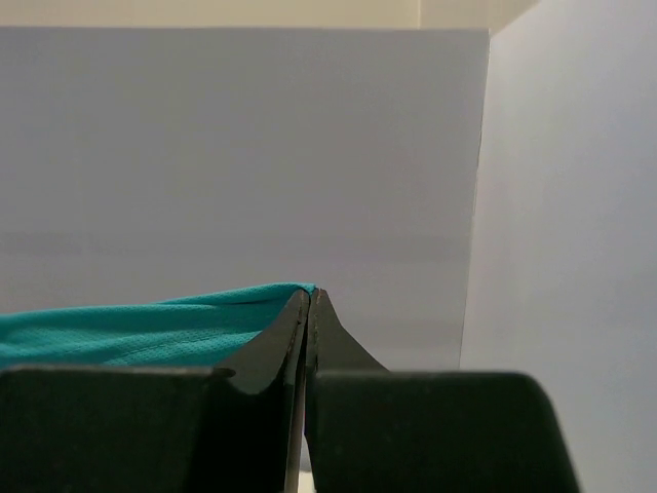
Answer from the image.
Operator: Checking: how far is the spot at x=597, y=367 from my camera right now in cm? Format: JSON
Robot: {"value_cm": 45.9}
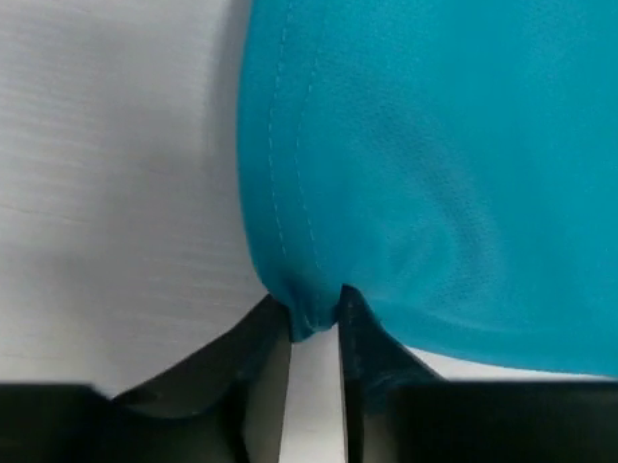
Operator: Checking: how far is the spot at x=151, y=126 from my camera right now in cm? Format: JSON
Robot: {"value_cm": 12.2}
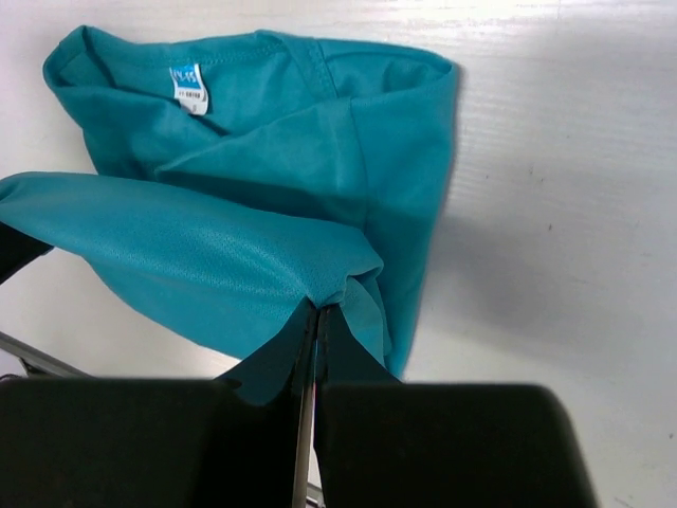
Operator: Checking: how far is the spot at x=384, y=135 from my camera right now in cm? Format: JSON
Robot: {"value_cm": 20.0}
